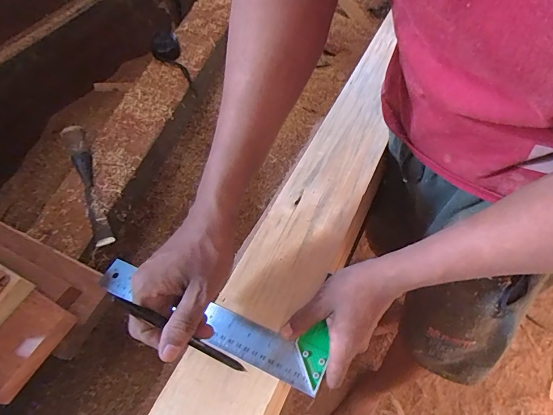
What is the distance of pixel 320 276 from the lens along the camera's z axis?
0.432m

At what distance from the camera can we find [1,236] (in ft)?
1.838

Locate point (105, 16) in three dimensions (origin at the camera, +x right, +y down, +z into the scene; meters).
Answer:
(-0.608, -0.680, 1.352)

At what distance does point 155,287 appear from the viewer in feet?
0.987

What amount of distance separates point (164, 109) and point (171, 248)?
53.0 centimetres

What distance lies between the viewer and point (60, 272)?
52.7cm

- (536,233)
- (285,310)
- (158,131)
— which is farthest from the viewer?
(158,131)

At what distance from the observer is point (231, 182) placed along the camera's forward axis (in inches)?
12.68

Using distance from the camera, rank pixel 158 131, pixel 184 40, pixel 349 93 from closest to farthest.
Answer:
pixel 349 93 < pixel 158 131 < pixel 184 40

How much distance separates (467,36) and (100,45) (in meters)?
1.446

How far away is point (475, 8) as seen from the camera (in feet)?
0.678

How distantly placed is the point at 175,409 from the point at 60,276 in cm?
26.6

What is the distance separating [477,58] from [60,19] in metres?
1.114

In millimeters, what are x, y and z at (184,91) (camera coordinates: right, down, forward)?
(-195, -249, 804)

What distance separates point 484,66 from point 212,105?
0.848 metres

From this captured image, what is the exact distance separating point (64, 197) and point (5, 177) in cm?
66.9

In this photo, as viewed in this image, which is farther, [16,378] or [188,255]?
[16,378]

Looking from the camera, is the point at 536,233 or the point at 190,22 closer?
the point at 536,233

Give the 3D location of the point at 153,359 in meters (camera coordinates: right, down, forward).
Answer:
(-0.257, 0.318, 0.788)

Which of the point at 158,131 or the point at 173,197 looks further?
the point at 173,197

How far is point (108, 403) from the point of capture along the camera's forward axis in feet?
2.452

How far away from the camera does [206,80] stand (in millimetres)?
872

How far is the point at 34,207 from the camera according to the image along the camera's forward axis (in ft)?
3.790
